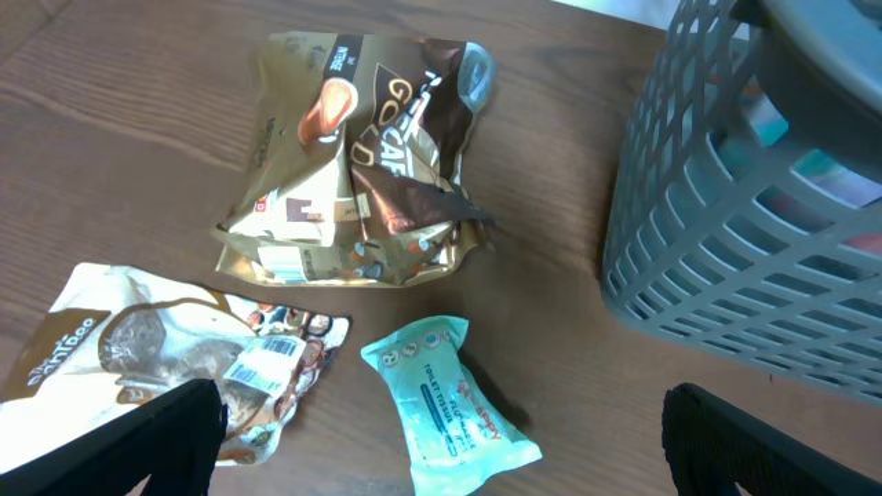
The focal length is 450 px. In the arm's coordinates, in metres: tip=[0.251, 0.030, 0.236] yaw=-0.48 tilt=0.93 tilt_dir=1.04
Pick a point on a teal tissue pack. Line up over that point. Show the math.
Teal tissue pack: pixel (448, 393)
Spot straight below the gripper: (417, 451)
Offset right in the image ≈ 0.019 m
Offset up in the image ≈ 0.035 m
Image right, in the arm's axes = (cos(yaw), sin(yaw)) = (cos(-0.48), sin(-0.48)) = (0.887, -0.462)
Image up, in the arm's axes = (-sin(yaw), cos(yaw)) = (0.462, 0.887)
Move = offset right · image right + offset up · image up = 0.019 · (0.887, -0.462) + 0.035 · (0.462, 0.887) = (0.033, 0.022) m
Goal = tip + move = (0.251, 0.030) + (0.033, 0.022) = (0.284, 0.052) m
Length of the move = √(0.033² + 0.022²) = 0.040 m
Lined up before the move (within 0.02 m)? 0.040 ≥ 0.02, so no
